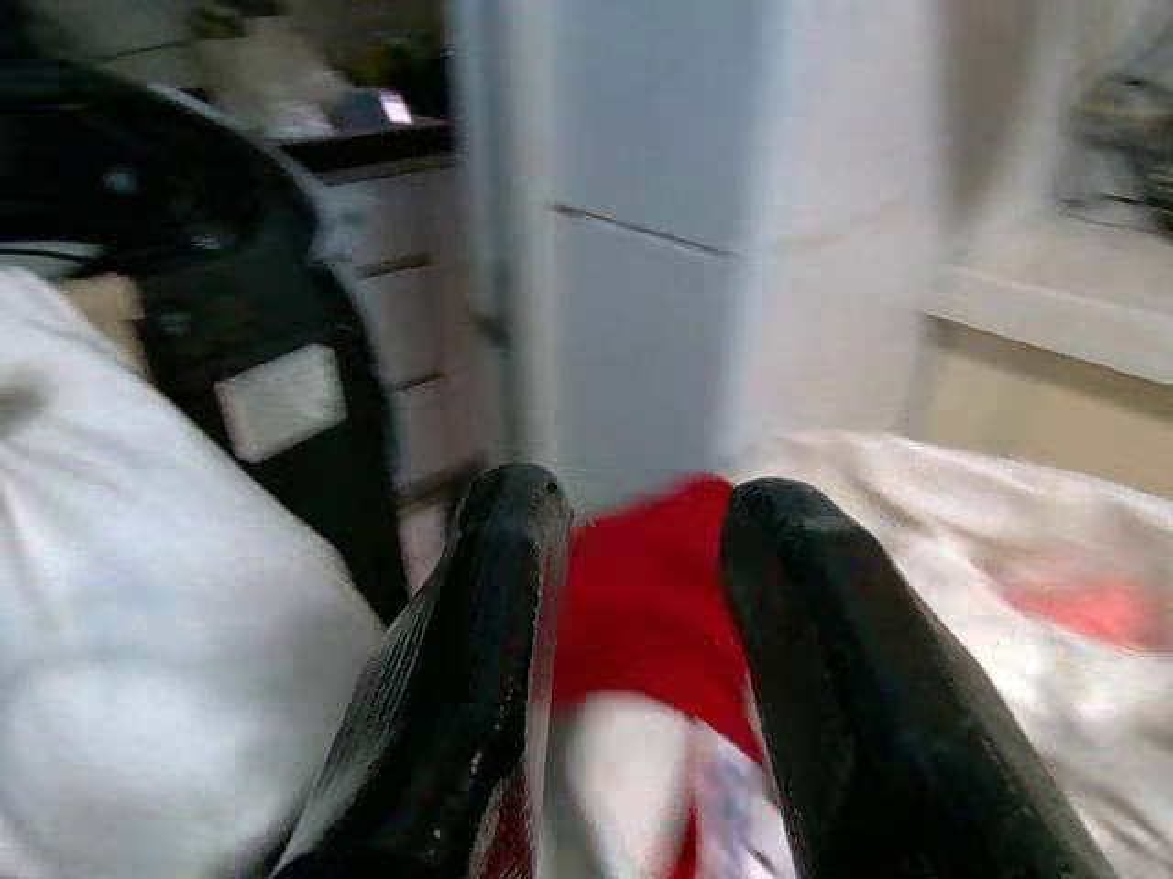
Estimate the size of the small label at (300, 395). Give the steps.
Actual size ~ 7.2 cm
Endpoints: (227, 427), (340, 379)
Size in the image = sqrt((340 - 227)**2 + (427 - 379)**2) = 123 px
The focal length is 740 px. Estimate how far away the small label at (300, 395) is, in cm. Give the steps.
Depth = focal length * actual size / size in the image = 740 * 7.2 / 123 = 43.3 cm
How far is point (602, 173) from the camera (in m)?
0.375
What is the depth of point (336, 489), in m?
0.477
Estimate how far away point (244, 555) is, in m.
0.312
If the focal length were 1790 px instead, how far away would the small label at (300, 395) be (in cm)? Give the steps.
Depth = focal length * actual size / size in the image = 1790 * 7.2 / 123 = 104.8 cm
